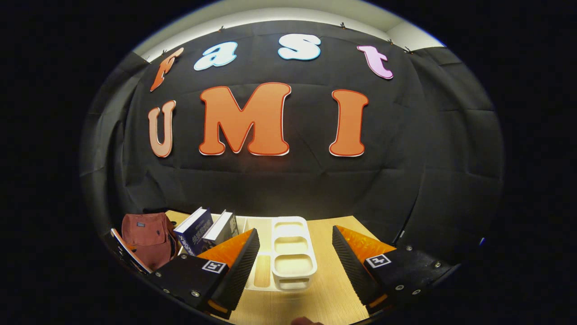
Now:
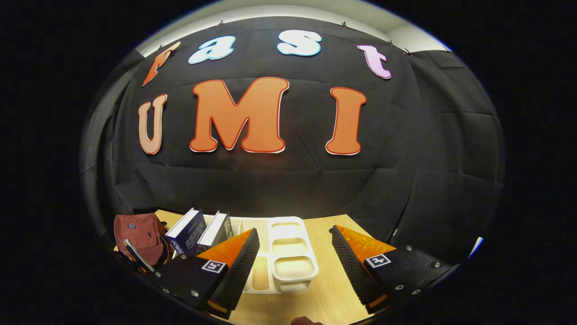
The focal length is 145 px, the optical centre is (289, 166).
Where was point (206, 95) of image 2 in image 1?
[213, 101]
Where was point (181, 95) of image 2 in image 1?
[189, 101]
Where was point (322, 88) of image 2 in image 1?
[324, 91]
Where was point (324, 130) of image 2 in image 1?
[327, 132]
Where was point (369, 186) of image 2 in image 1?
[375, 187]
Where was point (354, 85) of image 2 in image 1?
[355, 87]
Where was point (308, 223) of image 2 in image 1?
[313, 223]
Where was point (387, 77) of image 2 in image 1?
[389, 77]
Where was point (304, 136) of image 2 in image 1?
[308, 139]
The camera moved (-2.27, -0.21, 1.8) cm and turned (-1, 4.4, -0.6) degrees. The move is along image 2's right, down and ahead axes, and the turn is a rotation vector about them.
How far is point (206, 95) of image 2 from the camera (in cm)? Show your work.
Same point in image 1: (213, 101)
Lens distortion: too large to triangulate
Estimated depth ≈ 39.7 cm
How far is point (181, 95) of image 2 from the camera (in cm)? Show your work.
Same point in image 1: (189, 101)
Lens distortion: too large to triangulate
Estimated depth ≈ 38.4 cm
